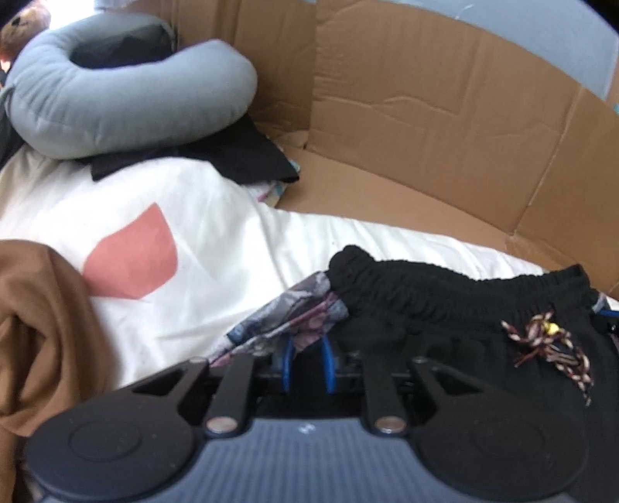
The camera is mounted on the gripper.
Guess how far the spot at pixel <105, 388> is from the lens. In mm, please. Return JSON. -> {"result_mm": 122}
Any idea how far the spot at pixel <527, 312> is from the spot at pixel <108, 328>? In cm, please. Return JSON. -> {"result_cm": 28.3}
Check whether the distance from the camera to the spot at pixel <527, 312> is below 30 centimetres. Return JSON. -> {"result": true}
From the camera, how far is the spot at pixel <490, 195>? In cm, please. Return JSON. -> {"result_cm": 28.2}
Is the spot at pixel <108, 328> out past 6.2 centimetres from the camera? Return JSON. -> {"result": true}
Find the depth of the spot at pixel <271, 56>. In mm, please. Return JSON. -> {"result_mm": 276}
